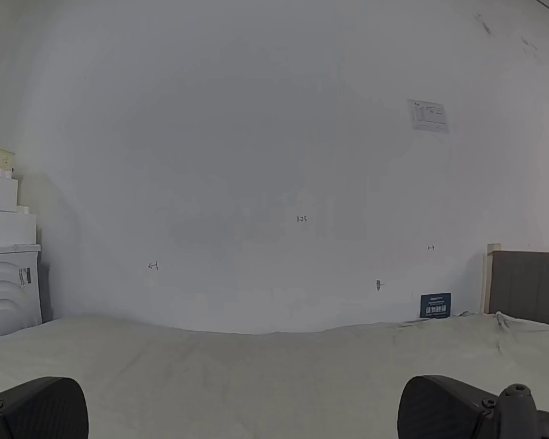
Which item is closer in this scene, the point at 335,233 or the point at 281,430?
the point at 281,430

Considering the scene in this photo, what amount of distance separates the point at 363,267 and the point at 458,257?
0.51m

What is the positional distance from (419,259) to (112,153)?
59.61 inches

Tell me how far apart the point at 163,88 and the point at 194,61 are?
20.6cm

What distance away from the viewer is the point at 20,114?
1.20 m

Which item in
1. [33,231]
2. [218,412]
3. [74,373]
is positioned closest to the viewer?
[218,412]

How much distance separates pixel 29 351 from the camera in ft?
1.88

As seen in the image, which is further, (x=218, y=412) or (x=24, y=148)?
(x=24, y=148)

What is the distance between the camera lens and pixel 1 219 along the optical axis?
82.1 centimetres

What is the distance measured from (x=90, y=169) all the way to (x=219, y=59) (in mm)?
833

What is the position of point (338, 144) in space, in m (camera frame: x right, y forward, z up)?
(0.283, 1.209, 0.330)

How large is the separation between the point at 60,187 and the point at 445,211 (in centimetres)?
190.8

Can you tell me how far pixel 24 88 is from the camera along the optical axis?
3.964 ft

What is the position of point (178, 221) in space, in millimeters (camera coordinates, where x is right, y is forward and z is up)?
(-413, 1166, -6)

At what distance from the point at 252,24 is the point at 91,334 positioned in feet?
5.27

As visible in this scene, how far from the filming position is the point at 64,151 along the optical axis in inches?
46.51

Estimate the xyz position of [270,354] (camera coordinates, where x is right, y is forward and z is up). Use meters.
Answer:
(-0.006, 0.830, -0.425)

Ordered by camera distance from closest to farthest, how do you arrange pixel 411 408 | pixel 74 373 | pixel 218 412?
pixel 411 408 < pixel 218 412 < pixel 74 373

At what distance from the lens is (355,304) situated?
1152 mm

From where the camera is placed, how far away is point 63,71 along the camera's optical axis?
1.22m

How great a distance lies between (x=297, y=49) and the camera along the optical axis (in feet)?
4.07

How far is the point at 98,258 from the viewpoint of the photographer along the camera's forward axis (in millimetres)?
1143
